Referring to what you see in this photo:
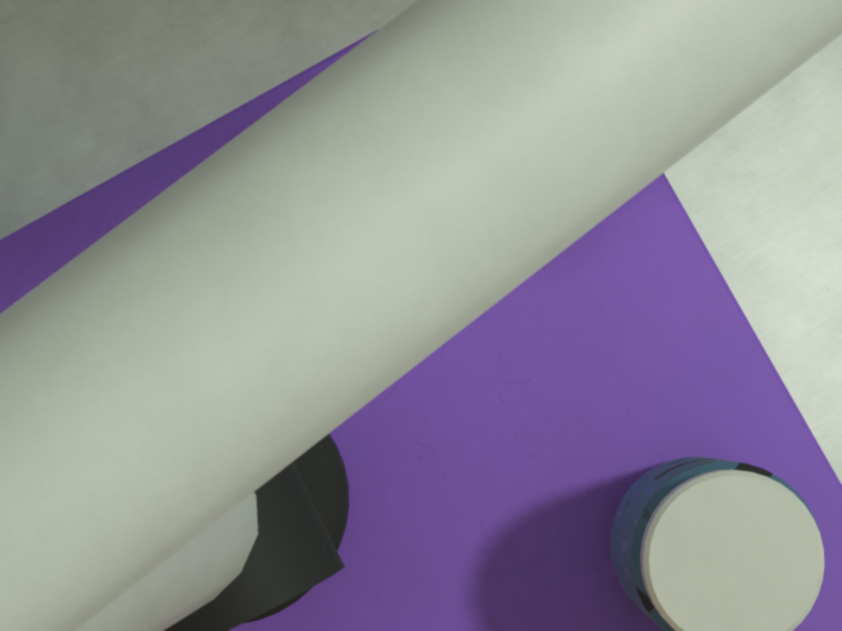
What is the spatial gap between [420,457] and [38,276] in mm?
189

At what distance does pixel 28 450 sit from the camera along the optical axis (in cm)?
41.0

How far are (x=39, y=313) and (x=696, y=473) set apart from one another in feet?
1.50

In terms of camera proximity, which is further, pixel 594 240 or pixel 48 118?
pixel 48 118

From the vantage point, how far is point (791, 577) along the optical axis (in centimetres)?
81.6

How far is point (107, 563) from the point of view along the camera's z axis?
0.42 metres

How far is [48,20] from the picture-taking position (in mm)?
1849

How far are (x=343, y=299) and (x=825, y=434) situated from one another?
4.791ft

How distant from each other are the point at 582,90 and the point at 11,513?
14.1 centimetres

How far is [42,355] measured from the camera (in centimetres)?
41.6

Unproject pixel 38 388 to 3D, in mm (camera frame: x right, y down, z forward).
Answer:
(-75, 14, 413)

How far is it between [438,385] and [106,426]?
534mm

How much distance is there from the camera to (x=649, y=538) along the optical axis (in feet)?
2.68

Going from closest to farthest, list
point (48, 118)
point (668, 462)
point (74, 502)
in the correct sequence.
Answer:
point (74, 502)
point (668, 462)
point (48, 118)

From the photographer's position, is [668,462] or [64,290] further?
[668,462]

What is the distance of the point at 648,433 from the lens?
3.082 feet

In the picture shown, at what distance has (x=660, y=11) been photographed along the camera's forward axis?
0.43 metres

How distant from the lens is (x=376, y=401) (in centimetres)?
94.0

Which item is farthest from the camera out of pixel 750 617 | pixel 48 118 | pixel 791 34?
pixel 48 118

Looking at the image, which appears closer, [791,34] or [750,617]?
[791,34]

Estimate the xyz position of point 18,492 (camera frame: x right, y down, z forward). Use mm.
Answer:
(-78, 34, 409)

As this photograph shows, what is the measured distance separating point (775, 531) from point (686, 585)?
0.04 meters

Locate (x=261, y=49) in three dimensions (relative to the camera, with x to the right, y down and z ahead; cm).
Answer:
(-13.9, -23.2, 184.7)
